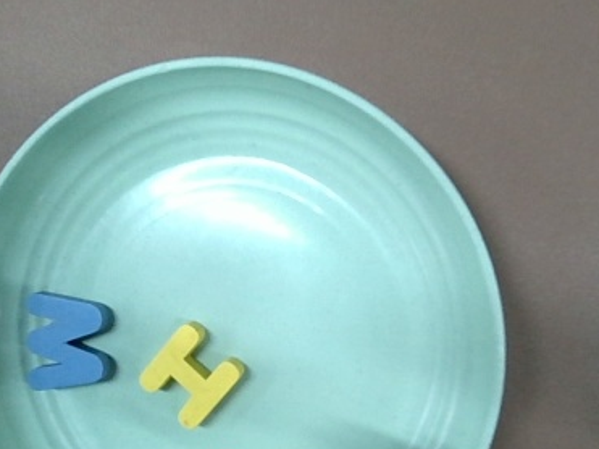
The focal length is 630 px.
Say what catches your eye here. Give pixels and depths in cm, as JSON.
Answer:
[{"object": "green plate", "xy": [430, 217], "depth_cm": 21.1}]

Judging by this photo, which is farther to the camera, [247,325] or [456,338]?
[247,325]

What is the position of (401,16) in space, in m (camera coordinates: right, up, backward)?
(0.036, 0.074, -0.232)

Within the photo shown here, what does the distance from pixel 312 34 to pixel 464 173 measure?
75 millimetres

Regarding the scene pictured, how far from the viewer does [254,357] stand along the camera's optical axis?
0.234 m

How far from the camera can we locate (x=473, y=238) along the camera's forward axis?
198 mm

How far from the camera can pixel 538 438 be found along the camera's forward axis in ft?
0.716

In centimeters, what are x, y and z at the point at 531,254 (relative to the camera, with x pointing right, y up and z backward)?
(8.3, -1.1, -22.1)

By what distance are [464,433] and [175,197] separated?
0.443 ft

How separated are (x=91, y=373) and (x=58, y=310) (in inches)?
1.08

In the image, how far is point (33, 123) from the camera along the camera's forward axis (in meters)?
0.257

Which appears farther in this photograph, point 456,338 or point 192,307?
point 192,307

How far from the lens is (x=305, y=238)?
0.758 ft

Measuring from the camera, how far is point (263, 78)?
0.712 feet

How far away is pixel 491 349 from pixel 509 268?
3.7cm

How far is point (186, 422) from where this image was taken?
9.04 inches

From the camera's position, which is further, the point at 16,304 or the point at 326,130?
the point at 16,304

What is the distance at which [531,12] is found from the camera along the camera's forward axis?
0.224 meters
